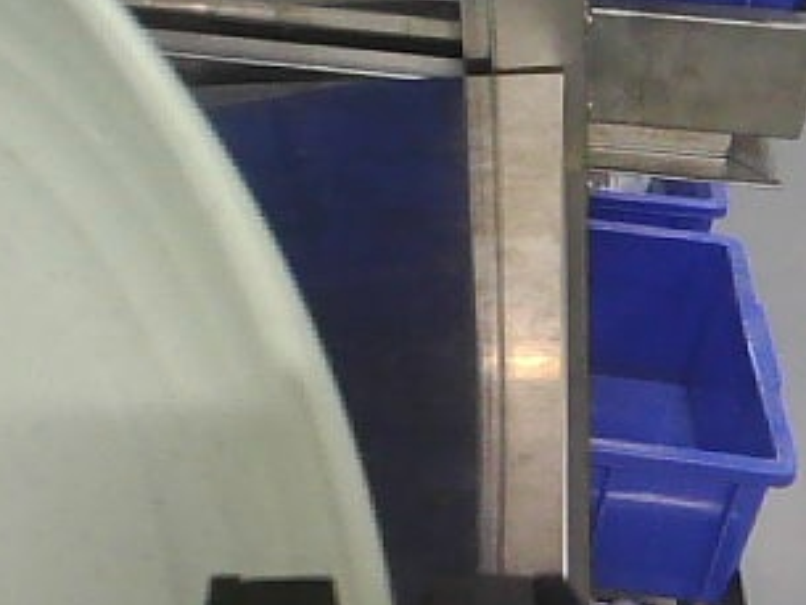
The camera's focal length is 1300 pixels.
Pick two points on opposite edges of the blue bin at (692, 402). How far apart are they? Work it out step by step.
True size ≈ 36.4 cm
Edge pixels: (691, 232), (694, 600)
Apparent size = sqrt((694 - 691)^2 + (600 - 232)^2) = 368 px
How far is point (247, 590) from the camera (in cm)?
10.9
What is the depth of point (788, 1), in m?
0.734
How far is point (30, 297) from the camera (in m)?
0.138
